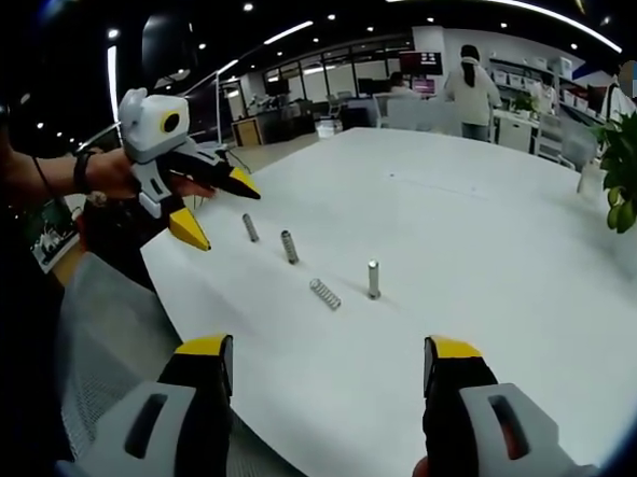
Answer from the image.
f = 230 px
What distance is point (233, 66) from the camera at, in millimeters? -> 4660 mm
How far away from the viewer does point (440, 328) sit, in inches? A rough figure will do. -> 9 in
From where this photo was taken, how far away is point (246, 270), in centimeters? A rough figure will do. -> 37 cm
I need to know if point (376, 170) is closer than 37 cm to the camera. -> no
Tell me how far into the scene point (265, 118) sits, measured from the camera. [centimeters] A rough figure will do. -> 467 cm
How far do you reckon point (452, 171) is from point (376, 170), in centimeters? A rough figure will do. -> 22 cm
